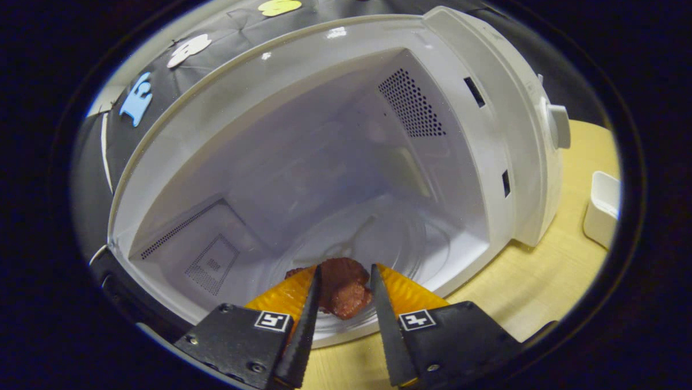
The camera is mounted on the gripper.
### For this image, is the camera closer to the spot at (478, 218) or not, when compared with the spot at (296, 320)?
no

### Does the spot at (479, 179) lie beyond 30 cm of the camera?
no

### depth from camera for the spot at (278, 182)
Measure in centimetres. Round it.
33 cm

